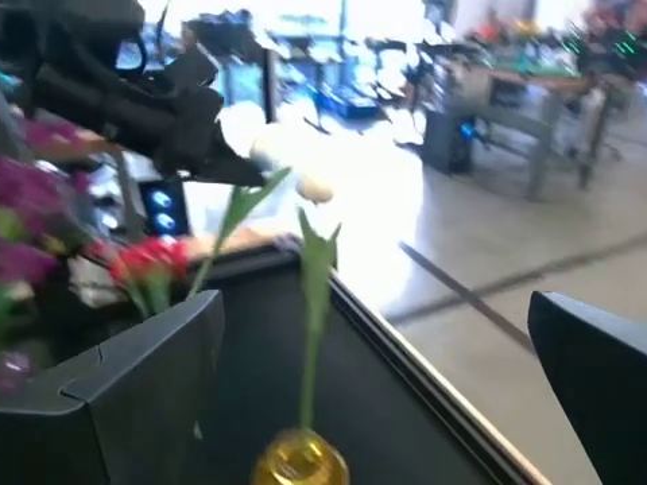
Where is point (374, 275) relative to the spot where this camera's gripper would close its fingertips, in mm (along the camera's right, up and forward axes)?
(241, -148, 2106)

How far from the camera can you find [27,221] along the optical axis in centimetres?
35.8

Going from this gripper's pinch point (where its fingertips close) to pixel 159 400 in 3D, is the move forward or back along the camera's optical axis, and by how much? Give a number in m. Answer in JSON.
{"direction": "back", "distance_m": 0.030}

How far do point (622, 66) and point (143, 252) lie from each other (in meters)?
3.236

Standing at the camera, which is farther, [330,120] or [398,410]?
[330,120]

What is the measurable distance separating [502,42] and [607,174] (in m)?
1.339

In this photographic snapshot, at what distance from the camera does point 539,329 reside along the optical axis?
0.101 metres

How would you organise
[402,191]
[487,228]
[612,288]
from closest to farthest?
[612,288] < [487,228] < [402,191]

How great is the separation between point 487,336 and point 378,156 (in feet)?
7.816

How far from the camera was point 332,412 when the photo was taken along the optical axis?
48.1cm

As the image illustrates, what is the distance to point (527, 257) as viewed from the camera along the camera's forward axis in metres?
2.331

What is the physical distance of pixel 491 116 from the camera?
3.140m

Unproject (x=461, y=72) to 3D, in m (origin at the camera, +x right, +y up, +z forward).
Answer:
(1.114, 1.373, 3.467)

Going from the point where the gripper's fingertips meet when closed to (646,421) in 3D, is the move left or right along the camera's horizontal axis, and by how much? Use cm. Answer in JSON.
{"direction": "right", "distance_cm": 3.7}

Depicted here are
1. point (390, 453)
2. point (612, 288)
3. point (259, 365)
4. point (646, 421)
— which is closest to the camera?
point (646, 421)

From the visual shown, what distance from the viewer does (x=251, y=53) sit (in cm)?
365.8

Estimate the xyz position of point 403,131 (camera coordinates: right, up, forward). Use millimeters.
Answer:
(796, 1099, 4306)

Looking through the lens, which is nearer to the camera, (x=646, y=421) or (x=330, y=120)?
(x=646, y=421)

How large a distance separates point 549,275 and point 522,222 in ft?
2.005

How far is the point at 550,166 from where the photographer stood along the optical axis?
296.7 cm

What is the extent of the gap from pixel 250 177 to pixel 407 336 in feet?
4.961

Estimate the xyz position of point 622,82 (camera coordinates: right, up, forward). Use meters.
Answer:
(1.948, 1.041, 2.739)

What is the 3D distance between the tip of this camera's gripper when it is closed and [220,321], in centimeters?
4.1

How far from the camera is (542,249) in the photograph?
240.0 centimetres

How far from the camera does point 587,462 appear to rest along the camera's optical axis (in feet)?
4.213

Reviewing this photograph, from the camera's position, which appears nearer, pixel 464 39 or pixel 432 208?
pixel 432 208

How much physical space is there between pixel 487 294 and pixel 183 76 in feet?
6.341
